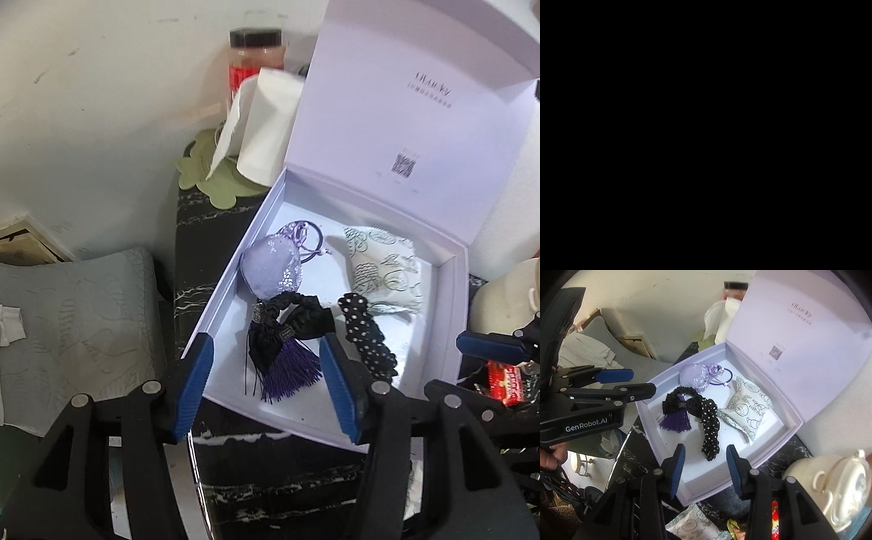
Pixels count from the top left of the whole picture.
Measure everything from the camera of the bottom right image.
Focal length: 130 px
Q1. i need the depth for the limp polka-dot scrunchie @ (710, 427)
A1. about 21.1 centimetres

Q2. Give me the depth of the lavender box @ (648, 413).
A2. about 25.6 centimetres

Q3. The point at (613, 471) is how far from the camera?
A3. about 23.4 centimetres

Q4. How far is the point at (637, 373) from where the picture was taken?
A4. about 70.9 centimetres

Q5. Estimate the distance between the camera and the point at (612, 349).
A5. about 57.8 centimetres

